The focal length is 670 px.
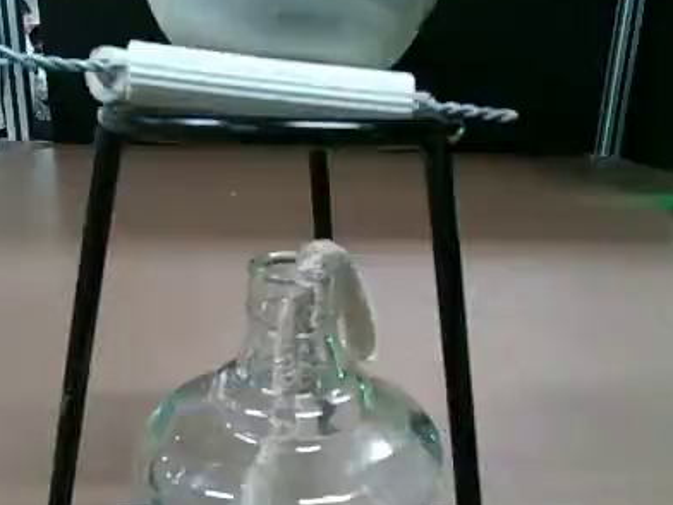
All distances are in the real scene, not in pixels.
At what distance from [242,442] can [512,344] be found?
0.249 metres

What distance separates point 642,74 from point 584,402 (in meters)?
1.165

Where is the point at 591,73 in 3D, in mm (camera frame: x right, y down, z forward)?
(487, -340, 1314)

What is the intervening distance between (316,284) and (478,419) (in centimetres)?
15.9

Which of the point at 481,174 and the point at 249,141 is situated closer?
the point at 249,141

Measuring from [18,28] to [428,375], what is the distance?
3.856 feet

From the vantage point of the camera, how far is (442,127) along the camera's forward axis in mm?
125

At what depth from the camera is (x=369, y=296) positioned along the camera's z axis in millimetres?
437

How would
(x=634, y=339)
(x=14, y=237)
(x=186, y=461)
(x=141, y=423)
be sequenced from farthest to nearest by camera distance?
(x=14, y=237) → (x=634, y=339) → (x=141, y=423) → (x=186, y=461)

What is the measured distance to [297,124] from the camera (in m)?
0.117

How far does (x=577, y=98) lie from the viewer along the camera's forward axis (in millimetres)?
1328

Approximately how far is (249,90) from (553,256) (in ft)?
1.608

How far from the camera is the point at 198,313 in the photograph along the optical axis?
391 mm

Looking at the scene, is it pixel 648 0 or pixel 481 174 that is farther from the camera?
pixel 648 0

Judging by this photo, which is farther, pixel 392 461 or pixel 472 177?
pixel 472 177

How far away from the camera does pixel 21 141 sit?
1.276 m

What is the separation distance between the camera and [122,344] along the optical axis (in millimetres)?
342

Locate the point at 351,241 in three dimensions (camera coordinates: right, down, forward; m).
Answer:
(0.012, -0.009, 0.589)

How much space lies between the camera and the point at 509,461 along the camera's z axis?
24.7 centimetres

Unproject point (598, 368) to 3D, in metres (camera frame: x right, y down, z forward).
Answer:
(0.134, 0.060, 0.338)

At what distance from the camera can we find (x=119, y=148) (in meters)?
0.122

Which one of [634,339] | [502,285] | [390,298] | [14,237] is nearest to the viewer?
[634,339]

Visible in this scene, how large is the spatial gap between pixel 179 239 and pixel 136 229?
0.057 metres
